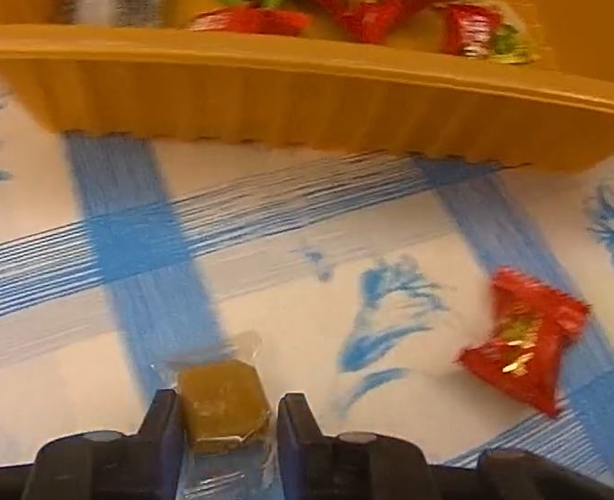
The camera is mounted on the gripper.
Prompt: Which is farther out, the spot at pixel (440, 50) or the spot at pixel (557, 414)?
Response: the spot at pixel (440, 50)

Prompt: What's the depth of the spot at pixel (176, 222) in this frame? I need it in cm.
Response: 21.2 centimeters

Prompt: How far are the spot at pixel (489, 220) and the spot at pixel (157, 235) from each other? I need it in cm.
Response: 11.3 centimeters

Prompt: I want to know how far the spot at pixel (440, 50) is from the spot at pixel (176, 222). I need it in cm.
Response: 13.8 centimeters

